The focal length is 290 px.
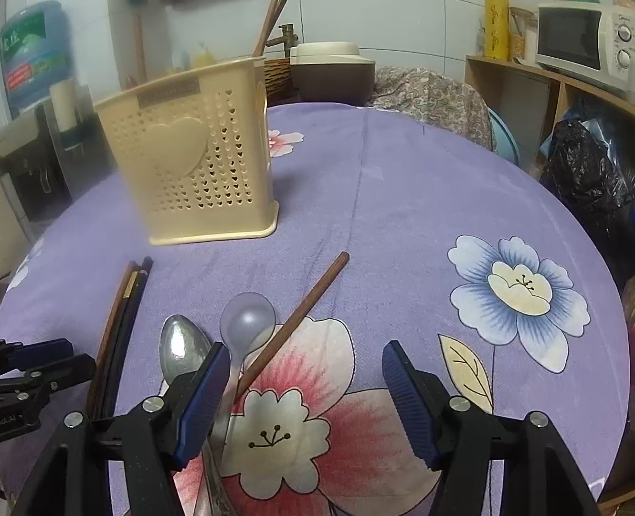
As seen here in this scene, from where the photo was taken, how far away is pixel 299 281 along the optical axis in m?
0.217

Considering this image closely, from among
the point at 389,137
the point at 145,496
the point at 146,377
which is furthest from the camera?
the point at 389,137

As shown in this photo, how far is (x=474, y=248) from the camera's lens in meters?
0.235

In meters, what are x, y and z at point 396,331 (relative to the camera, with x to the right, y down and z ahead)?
(0.051, 0.046, 0.179)

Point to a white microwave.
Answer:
[577, 35]

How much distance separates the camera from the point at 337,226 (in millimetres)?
268

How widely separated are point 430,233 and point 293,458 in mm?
213

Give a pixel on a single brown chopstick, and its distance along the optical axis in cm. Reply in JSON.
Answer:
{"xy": [305, 305], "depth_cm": 19.4}

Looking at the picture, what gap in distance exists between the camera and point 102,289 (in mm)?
218

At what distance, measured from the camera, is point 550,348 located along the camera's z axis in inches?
6.02

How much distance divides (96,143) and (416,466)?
4.017ft

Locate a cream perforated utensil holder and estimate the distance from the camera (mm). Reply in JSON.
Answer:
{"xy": [190, 153], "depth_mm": 203}

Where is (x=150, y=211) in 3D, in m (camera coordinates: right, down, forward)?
(-0.155, -0.045, 0.240)

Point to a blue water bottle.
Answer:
(35,54)

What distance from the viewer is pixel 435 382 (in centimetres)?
8.7

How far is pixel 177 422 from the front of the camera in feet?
0.216

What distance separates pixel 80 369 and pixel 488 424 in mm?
209

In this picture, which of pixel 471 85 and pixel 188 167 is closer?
pixel 188 167

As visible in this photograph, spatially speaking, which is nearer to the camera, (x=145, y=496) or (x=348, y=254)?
(x=145, y=496)

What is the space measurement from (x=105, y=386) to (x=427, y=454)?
0.191 m

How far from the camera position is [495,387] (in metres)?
0.140
